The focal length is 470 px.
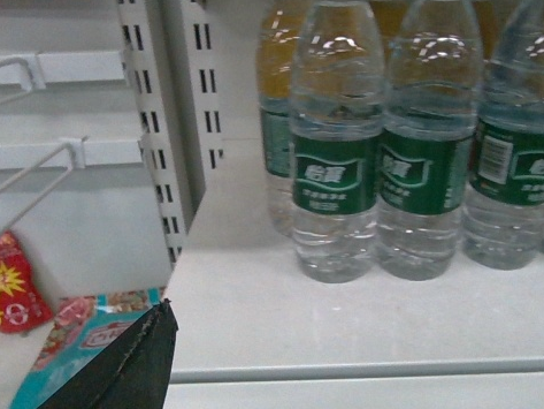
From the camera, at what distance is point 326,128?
0.294 metres

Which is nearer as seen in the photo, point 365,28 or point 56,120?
point 365,28

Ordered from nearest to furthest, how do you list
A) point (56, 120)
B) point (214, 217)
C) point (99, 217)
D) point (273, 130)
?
1. point (273, 130)
2. point (214, 217)
3. point (56, 120)
4. point (99, 217)

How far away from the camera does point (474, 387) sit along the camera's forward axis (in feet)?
0.884

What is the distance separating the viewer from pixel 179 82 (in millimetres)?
582

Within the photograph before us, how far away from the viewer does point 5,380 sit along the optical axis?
2.009ft

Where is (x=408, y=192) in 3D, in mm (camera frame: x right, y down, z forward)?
(94, -8, 310)

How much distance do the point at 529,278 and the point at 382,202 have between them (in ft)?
0.433

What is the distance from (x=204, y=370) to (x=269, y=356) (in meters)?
0.041

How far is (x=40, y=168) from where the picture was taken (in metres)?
0.599

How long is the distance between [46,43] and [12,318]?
15.04 inches

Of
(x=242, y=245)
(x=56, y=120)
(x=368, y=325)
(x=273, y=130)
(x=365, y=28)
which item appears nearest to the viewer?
(x=365, y=28)

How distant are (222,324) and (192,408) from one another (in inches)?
2.31

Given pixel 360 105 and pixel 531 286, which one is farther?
pixel 531 286

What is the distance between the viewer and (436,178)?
29.8 cm

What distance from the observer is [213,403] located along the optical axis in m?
0.284

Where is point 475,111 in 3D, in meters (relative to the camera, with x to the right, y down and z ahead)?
(0.133, -0.061, 0.292)

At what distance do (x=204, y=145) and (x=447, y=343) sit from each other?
0.400 metres

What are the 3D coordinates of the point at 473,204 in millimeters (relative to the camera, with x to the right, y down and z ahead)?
(156, 0, 344)

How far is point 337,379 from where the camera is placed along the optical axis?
28.0cm

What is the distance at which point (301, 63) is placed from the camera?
291 millimetres

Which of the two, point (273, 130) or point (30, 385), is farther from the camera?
point (30, 385)

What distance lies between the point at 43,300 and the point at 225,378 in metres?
0.501
